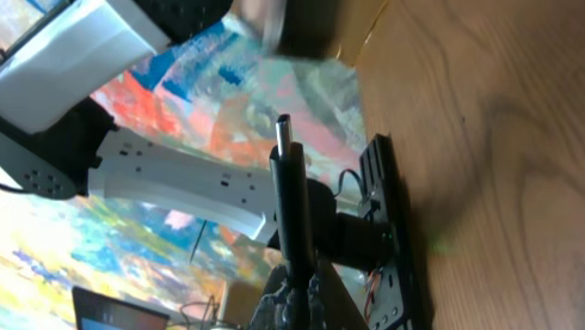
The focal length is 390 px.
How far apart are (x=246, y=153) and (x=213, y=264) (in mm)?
658

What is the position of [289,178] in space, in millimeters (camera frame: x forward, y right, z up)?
(84, -1, -3)

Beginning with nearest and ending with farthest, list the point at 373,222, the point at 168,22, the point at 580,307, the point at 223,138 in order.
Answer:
the point at 168,22 → the point at 580,307 → the point at 373,222 → the point at 223,138

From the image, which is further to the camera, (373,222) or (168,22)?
(373,222)

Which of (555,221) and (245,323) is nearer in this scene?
(555,221)

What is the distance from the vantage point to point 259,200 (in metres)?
0.419

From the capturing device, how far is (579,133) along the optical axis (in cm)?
29.5

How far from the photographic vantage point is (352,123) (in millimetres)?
1055

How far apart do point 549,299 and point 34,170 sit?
0.432 metres

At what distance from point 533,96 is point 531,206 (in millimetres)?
106

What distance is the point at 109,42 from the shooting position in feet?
0.813

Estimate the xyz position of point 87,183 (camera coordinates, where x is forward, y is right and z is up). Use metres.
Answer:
(0.370, -0.196, -0.018)

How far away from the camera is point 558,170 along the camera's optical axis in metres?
0.303

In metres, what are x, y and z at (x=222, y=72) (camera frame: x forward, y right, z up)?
(0.969, -0.175, 0.233)

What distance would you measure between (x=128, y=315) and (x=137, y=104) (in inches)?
34.26

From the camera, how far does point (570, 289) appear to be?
267mm

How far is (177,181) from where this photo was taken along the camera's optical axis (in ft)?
1.288

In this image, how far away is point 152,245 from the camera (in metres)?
1.528

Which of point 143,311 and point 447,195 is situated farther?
point 143,311

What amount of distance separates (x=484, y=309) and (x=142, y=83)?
929 mm

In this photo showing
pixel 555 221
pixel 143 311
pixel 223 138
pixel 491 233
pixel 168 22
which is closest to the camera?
pixel 168 22

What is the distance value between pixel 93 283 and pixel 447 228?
175.6cm

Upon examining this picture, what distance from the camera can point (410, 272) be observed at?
43.5 cm
